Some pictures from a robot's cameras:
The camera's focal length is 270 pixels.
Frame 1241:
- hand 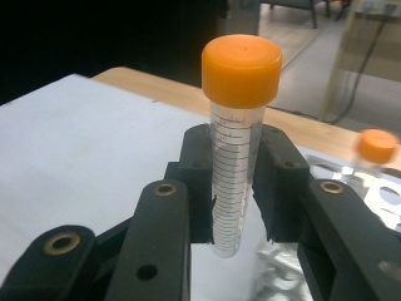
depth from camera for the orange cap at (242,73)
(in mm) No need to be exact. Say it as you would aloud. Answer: sixty-one millimetres
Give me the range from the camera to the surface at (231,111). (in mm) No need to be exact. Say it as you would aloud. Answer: seventy millimetres
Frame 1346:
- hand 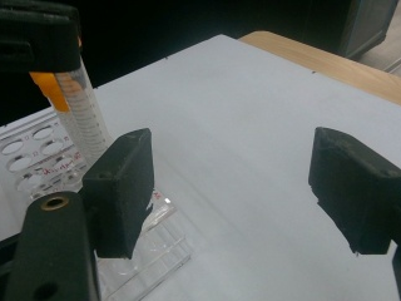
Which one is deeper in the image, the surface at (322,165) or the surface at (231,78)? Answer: the surface at (231,78)
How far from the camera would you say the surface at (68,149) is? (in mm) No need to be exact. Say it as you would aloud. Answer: two hundred twelve millimetres
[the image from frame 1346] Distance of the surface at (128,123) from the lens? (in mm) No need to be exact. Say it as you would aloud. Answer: three hundred forty-two millimetres
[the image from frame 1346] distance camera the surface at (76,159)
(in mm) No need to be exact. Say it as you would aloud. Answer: two hundred three millimetres
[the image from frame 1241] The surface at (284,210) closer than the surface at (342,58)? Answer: yes
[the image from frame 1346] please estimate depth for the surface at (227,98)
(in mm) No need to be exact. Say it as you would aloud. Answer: three hundred fifty-nine millimetres
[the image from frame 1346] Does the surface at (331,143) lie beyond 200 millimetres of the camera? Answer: no
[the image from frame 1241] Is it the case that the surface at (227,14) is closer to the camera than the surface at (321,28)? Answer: yes
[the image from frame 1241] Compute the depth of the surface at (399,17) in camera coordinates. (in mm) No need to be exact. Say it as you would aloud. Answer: one thousand eighty-six millimetres
